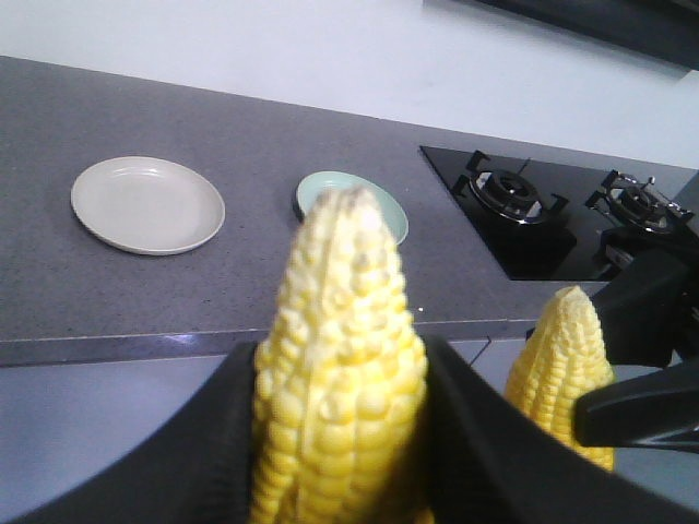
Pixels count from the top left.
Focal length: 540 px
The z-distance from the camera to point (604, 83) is 134.1 centimetres.
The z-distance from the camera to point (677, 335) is 26.0 centimetres.
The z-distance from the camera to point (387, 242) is 10.2 centimetres.
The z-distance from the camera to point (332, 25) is 106.3 centimetres.
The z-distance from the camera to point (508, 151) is 131.6 centimetres.
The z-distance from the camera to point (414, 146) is 117.9 centimetres.
